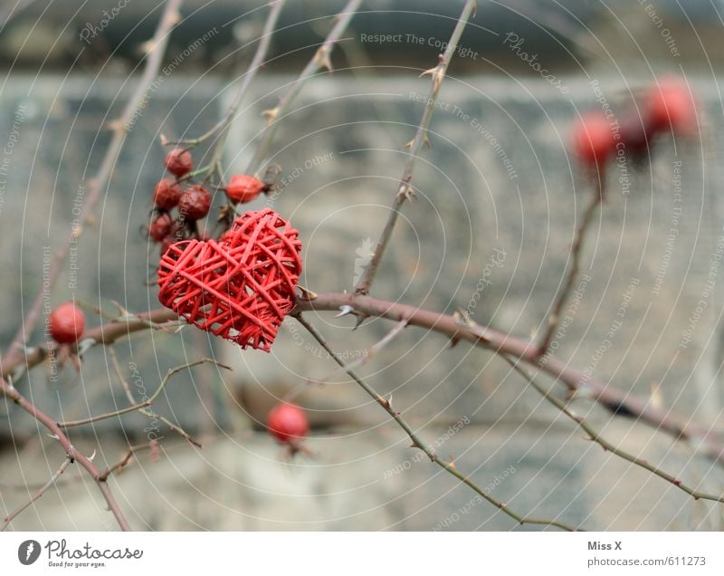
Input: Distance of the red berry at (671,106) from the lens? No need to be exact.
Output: Roughly 17 inches.
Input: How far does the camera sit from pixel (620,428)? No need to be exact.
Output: Roughly 19 inches.
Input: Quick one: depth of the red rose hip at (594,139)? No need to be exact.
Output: Roughly 18 inches.
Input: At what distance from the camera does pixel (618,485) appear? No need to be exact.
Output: Roughly 20 inches.
